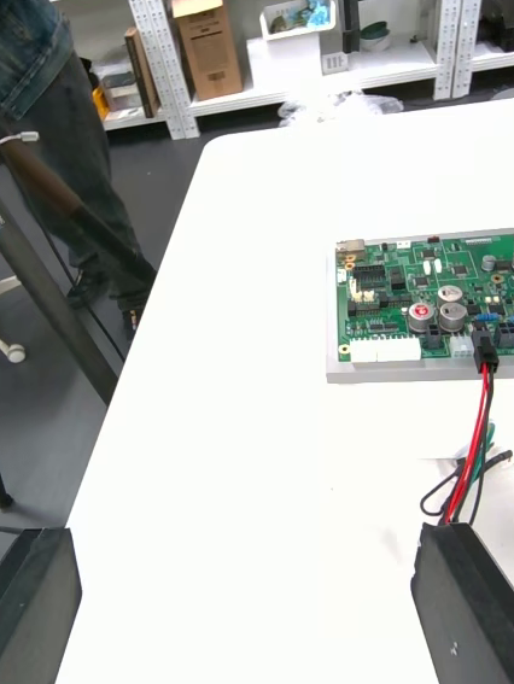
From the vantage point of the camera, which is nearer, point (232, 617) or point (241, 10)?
point (232, 617)

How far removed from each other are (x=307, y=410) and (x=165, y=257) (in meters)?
0.38

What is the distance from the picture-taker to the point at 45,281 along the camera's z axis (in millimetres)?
738

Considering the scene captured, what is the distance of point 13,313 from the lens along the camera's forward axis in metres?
1.81

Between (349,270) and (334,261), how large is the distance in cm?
2.0

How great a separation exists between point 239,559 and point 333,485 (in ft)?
0.37

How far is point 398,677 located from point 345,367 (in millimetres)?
238

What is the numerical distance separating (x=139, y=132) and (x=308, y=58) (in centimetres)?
93.8

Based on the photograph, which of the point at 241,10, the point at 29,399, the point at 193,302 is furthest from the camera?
the point at 241,10

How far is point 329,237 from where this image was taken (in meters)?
0.72

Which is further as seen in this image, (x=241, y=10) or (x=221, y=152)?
(x=241, y=10)

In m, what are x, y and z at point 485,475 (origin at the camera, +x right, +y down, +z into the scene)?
(0.212, 0.124, 0.440)

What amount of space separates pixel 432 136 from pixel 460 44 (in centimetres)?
158.2

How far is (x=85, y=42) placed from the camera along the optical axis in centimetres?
227.8

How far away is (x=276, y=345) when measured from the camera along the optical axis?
1.989ft

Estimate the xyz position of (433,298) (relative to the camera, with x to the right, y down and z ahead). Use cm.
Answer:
(15.1, -3.7, 40.2)

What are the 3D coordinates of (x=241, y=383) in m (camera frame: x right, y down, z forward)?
(-0.018, 0.049, 0.577)

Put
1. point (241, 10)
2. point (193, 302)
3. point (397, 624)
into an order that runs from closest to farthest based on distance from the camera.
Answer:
point (397, 624)
point (193, 302)
point (241, 10)

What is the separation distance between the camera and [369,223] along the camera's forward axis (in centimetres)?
72.8

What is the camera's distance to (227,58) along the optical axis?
2.11m

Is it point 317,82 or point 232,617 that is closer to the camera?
point 232,617

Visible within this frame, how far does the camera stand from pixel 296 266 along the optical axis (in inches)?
27.53

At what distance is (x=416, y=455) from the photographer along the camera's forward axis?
453 mm
